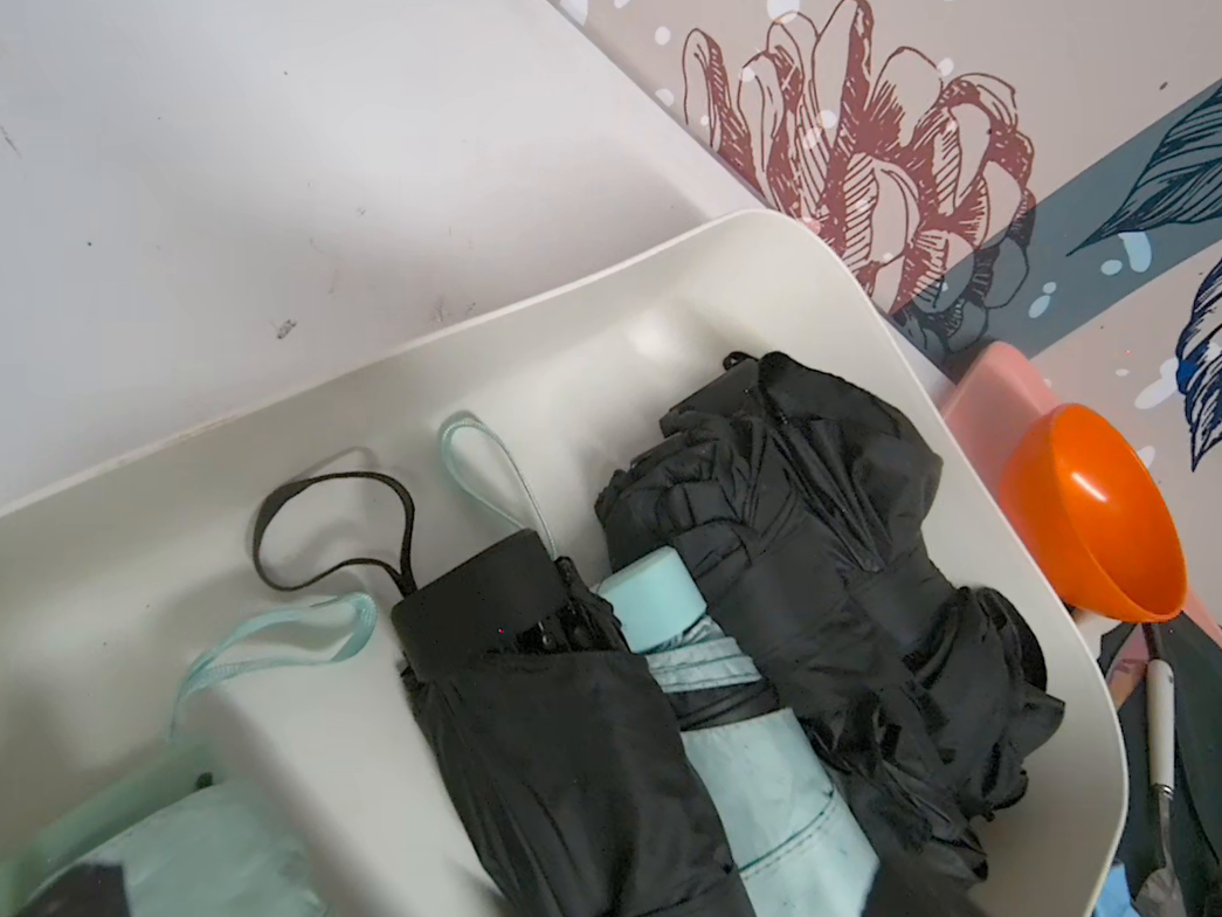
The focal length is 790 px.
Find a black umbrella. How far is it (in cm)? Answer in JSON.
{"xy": [789, 478], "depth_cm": 28.3}
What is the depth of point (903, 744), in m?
0.25
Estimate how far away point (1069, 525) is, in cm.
38.7
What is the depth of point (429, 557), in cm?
27.3
